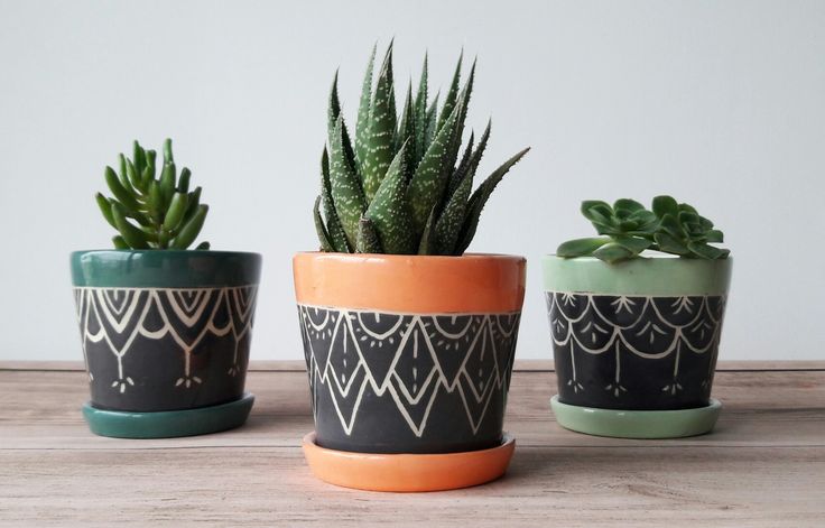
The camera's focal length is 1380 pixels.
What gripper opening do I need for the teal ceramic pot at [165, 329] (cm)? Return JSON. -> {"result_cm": 9.1}
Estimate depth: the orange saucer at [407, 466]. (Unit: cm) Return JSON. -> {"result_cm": 55.6}
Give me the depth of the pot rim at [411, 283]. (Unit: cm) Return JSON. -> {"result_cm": 55.6}
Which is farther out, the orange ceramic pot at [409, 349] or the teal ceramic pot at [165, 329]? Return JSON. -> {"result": "teal ceramic pot"}
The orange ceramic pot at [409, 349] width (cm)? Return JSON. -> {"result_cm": 8.6}
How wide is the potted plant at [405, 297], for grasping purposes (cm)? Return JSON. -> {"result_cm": 9.2}
